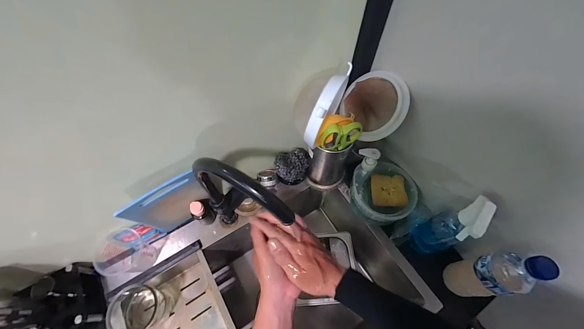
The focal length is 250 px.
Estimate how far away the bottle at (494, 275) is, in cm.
44.2
